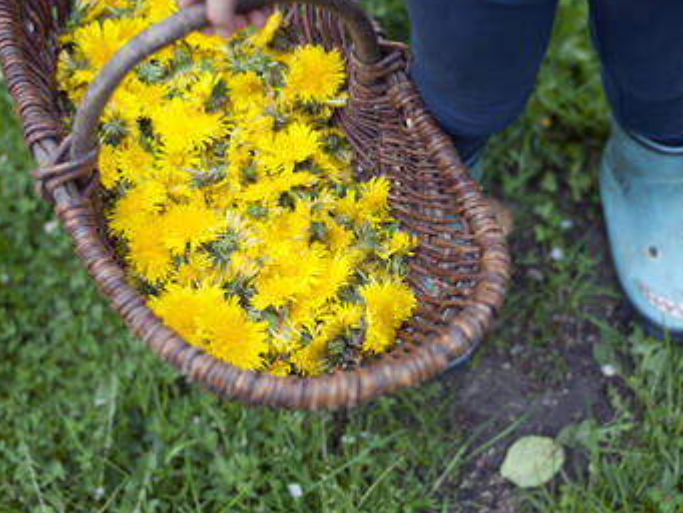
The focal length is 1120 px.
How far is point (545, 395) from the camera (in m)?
0.869
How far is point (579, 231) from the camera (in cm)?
94.7
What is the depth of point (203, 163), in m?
0.805
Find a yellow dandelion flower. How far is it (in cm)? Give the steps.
Position in the image: (233, 333)
Opposite edges: (207, 303), (261, 365)
Apparent span = sqrt((261 - 207)^2 + (365 - 303)^2) = 82 px
Physical span ≈ 5.3 cm
Distance = focal length * physical span / apparent span = 1120 * 5.3 / 82 = 72.4 cm
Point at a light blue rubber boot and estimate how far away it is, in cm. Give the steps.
Position in the image: (661, 231)
Opposite edges: (645, 139), (681, 341)
Apparent span = sqrt((681 - 645)^2 + (341 - 139)^2) = 205 px
Physical span ≈ 16.0 cm
Distance = focal length * physical span / apparent span = 1120 * 16.0 / 205 = 87.4 cm
